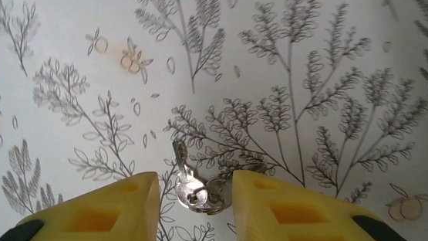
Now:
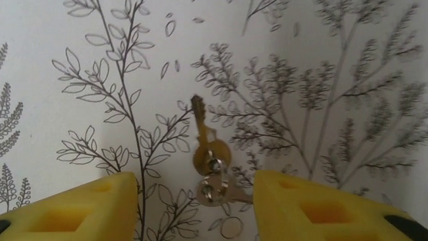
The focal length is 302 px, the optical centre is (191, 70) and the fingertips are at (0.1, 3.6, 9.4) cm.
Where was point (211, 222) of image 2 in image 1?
out of view
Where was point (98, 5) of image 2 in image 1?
[83, 112]
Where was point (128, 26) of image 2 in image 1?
[108, 119]
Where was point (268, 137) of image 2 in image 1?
[250, 165]
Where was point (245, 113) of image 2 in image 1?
[222, 152]
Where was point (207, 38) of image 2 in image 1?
[167, 105]
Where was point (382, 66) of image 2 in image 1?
[333, 71]
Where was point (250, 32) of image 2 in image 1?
[199, 89]
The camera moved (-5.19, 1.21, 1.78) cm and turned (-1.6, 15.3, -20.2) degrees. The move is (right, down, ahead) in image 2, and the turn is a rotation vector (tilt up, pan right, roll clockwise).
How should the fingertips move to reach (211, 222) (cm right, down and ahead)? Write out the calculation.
Match in image 1: out of view, so can't triangulate
Estimated depth ~ 11.2 cm
Right of the camera = (x - centre x) * depth / focal length = (211 - 191) * 11.2 / 302 = 0.7 cm
Down from the camera = (y - centre y) * depth / focal length = (222 - 70) * 11.2 / 302 = 5.6 cm
Offset = (right, down, depth) - fingertips = (0.7, 5.6, 11.2) - (0.1, 3.6, 9.4) = (0.6, 2.0, 1.8) cm
Between the fingers? no
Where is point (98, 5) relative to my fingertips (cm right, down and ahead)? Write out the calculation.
Match in image 1: (83, 112)
Lens distortion: small
Corrected for the turn = (83, 112) rotated by (1.6, -15.3, 20.2) degrees = (-26, 48)
Parallax in x = -26 - 98 = -124 px
Pixels from centre = -26 - 191 = -217 px
Depth = (focal length * move right - pixels from centre * move ahead) / parallax = (302 * (-5.19) - (-217) * 1.78) / (-124) = (-1567.38 - (-386.26)) / (-124) = -1181.12 / (-124) = 9.5 cm
Right of the camera = (x - centre x) * depth / focal length = (98 - 191) * 9.5 / 302 = -2.9 cm
Down from the camera = (y - centre y) * depth / focal length = (5 - 70) * 9.5 / 302 = -2.0 cm
Offset = (right, down, depth) - fingertips = (-2.9, -2.0, 9.5) - (0.1, 3.6, 9.4) = (-3.0, -5.6, 0.1) cm
Between the fingers? no
